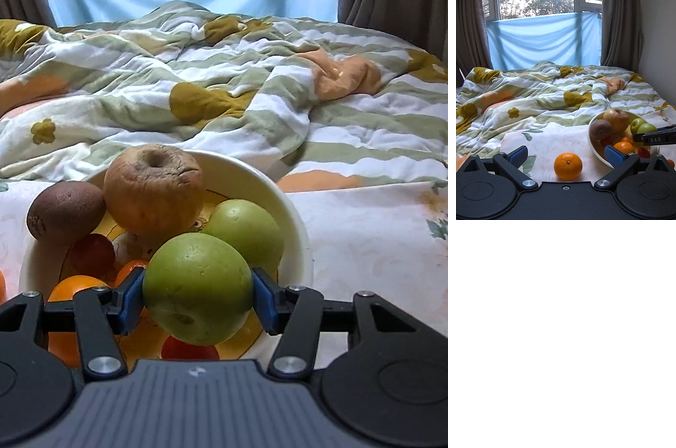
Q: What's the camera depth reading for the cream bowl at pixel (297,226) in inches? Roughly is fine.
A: 8 inches
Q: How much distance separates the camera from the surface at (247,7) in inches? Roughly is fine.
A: 44 inches
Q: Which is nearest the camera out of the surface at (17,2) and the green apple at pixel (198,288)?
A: the green apple at pixel (198,288)
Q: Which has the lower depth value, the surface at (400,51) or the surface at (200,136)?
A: the surface at (200,136)
